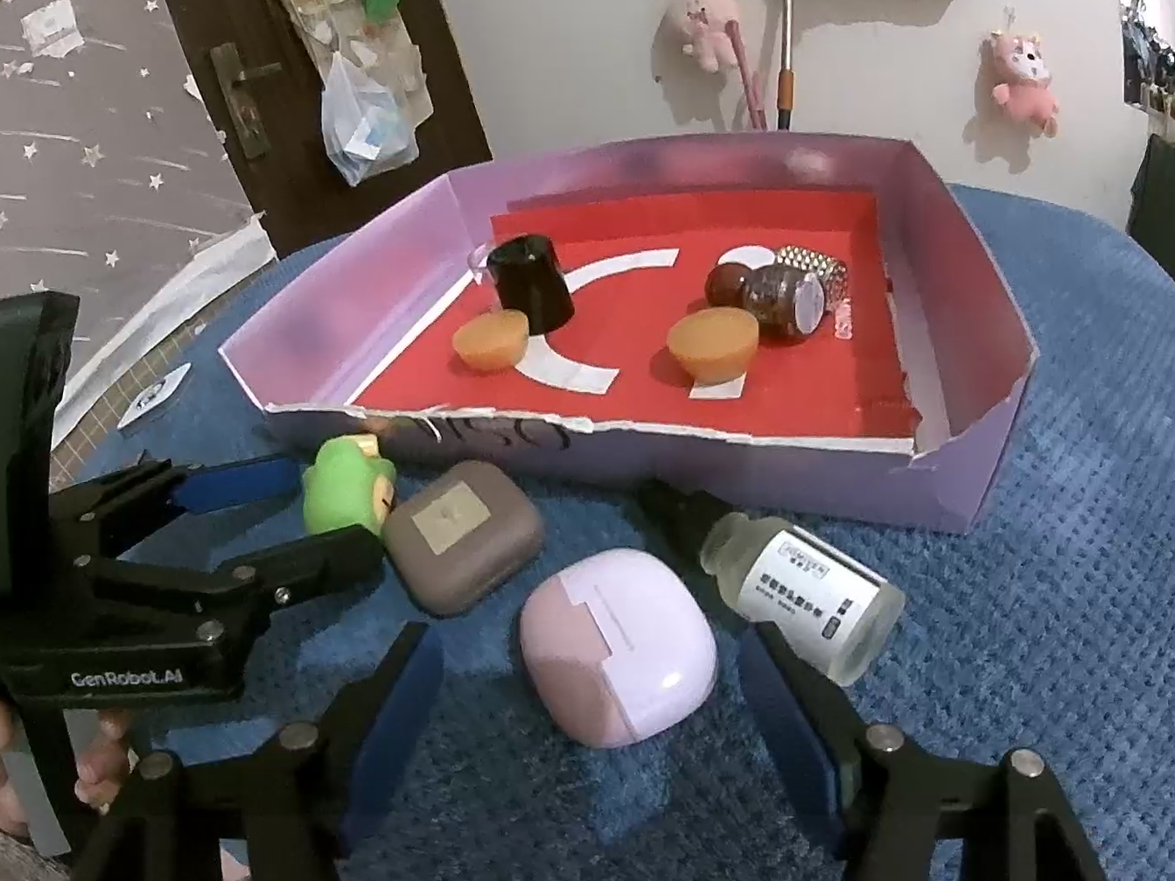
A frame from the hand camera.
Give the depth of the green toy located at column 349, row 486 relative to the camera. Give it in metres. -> That's 0.173 m.
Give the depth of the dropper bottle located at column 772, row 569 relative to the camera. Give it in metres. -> That's 0.125 m.
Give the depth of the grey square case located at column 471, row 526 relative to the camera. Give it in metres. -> That's 0.168 m.
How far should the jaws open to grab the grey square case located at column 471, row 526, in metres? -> Roughly 0.049 m.
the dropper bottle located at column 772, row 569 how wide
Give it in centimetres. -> Something like 2.7 cm.
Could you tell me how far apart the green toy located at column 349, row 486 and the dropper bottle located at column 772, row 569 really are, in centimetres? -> About 13.8 cm.
